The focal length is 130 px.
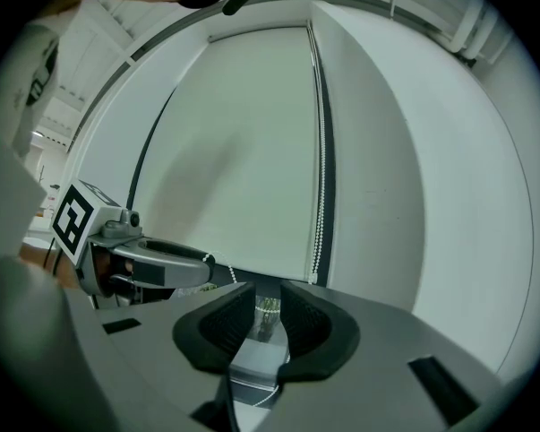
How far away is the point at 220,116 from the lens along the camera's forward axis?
397 mm

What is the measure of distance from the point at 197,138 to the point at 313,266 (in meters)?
0.538

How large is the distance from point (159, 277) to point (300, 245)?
0.259m

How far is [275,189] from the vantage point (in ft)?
1.061

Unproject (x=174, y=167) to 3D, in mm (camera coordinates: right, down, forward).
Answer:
(-347, -175, 413)

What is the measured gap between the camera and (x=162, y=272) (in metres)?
0.108

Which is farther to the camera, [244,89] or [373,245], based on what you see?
[244,89]

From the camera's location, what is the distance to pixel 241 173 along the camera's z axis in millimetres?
348

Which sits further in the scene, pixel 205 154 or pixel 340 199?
pixel 205 154

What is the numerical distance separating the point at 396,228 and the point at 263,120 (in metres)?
0.456

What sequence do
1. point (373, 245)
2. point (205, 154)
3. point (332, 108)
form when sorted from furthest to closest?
1. point (205, 154)
2. point (332, 108)
3. point (373, 245)

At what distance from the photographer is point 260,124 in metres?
0.359

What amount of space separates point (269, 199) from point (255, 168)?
3.64 inches

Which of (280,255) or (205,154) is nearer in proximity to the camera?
(280,255)

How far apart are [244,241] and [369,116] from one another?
0.478m

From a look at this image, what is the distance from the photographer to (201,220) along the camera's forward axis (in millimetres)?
357

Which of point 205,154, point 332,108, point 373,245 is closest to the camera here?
point 373,245

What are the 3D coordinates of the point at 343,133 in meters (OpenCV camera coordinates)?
(0.188, -0.212, 0.287)

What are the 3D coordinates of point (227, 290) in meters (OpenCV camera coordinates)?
(-0.030, 0.053, 0.087)

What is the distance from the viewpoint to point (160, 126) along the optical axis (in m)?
0.473

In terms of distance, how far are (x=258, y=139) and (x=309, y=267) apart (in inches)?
14.23

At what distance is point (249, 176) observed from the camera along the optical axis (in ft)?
1.122

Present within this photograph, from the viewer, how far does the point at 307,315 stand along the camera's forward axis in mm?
69
